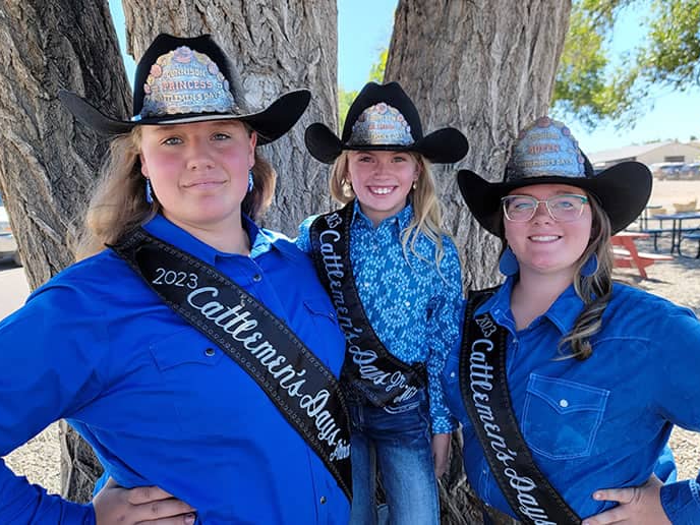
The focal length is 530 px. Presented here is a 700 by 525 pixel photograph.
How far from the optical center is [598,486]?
1754 mm

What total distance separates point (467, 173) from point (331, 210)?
1.05 metres

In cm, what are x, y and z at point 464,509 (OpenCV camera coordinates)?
(69, 149, 321)

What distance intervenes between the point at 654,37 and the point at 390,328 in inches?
592

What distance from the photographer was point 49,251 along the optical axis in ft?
9.18

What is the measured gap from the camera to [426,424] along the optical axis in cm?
246

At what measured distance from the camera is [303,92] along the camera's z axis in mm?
1989

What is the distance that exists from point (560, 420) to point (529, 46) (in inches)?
90.9

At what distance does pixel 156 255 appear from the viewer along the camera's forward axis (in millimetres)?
1666

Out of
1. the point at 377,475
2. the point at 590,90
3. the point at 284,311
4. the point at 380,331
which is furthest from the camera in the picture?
the point at 590,90

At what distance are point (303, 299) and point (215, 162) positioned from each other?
21.8 inches

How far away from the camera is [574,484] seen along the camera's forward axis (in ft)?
5.86

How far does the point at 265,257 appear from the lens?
76.0 inches

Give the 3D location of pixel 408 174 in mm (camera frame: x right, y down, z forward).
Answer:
(275, -414, 2506)

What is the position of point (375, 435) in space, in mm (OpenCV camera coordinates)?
(120, 804, 2465)

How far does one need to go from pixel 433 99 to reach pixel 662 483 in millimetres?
2335

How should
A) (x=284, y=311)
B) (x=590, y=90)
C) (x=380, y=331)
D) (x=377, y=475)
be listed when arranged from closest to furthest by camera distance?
1. (x=284, y=311)
2. (x=380, y=331)
3. (x=377, y=475)
4. (x=590, y=90)

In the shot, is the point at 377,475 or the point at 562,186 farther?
the point at 377,475

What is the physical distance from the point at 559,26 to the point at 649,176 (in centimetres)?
172

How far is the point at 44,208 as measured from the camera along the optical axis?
2.73 m

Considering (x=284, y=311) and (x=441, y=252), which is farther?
(x=441, y=252)

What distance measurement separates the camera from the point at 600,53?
15772 mm
